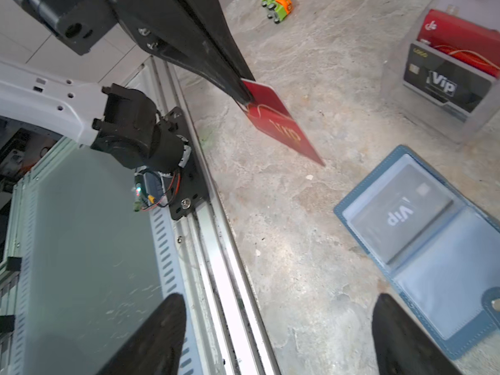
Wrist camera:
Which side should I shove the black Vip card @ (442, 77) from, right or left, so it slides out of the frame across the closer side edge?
left
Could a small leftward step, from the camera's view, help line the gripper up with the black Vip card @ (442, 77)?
no
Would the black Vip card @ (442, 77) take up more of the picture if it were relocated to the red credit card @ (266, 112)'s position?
yes
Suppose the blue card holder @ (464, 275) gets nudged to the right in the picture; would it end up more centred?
no
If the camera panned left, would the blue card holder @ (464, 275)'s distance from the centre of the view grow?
yes
